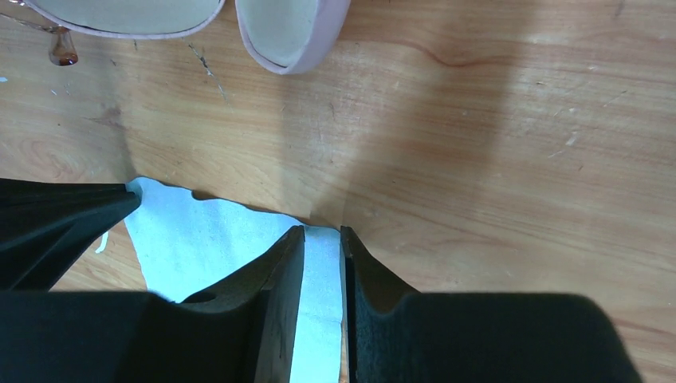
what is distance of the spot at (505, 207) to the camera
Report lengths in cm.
12.1 cm.
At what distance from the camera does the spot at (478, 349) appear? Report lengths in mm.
30 mm.
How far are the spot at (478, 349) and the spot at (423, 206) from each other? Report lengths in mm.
104 mm.
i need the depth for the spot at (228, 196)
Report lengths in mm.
166 mm.
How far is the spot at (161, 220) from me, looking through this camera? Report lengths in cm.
19.3 cm.
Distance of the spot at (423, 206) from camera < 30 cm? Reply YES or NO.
YES.
